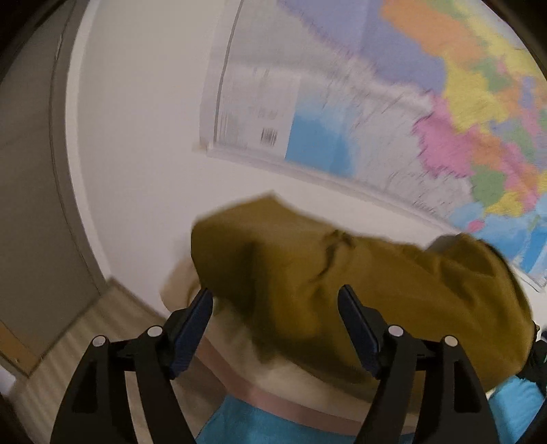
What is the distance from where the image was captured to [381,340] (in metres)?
0.069

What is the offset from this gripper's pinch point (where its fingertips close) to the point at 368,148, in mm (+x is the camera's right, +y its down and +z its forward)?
(145, -168, 147)

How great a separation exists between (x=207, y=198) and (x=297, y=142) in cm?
22.7

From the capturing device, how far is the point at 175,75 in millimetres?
304

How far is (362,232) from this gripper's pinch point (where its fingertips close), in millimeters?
272

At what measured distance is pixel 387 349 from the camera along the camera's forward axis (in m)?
0.064

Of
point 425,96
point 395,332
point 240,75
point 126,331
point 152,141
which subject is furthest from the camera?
point 126,331

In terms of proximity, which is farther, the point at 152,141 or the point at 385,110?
the point at 152,141

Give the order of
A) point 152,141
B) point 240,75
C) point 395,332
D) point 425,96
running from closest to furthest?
1. point 395,332
2. point 425,96
3. point 240,75
4. point 152,141

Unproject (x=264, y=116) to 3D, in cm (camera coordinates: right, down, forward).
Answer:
(-1.5, -19.7, 30.8)

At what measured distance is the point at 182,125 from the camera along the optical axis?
36.2 centimetres

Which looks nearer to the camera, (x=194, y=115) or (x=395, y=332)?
(x=395, y=332)

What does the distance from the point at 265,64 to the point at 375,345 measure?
1.233 ft

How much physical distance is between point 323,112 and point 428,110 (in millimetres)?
169

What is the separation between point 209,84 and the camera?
0.984 feet

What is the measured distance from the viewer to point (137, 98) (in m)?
0.355

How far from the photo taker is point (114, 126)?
42.1cm

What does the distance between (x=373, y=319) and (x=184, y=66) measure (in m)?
0.484

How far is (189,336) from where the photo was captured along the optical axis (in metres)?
0.079

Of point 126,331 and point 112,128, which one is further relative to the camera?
point 126,331

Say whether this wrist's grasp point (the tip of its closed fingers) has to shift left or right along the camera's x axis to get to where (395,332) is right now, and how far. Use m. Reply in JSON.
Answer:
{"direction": "right", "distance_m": 0.050}

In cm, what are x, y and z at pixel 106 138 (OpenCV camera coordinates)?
(-52.9, -30.8, 45.7)

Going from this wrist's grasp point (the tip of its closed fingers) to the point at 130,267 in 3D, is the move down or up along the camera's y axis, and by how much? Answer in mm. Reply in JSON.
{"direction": "down", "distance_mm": 107}

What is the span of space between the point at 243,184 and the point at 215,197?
75 millimetres

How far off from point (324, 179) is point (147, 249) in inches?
23.84

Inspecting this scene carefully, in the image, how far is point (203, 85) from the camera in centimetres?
30.4

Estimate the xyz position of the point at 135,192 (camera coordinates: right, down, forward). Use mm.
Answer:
(-407, -128, 514)
